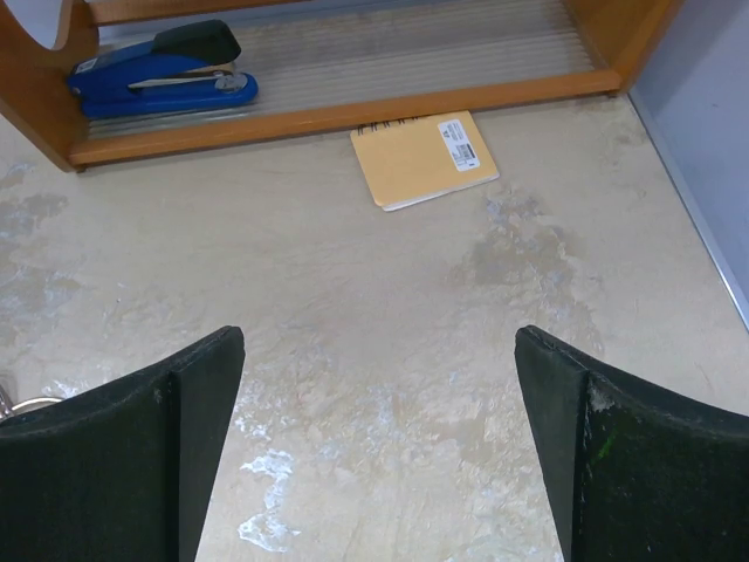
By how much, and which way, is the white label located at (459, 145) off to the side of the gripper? Should be 66 mm to the right.
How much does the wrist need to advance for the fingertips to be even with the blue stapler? 294 mm ahead.
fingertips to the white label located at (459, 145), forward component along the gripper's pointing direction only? Around 251 mm forward.
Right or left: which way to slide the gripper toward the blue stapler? Left, judging by the image.
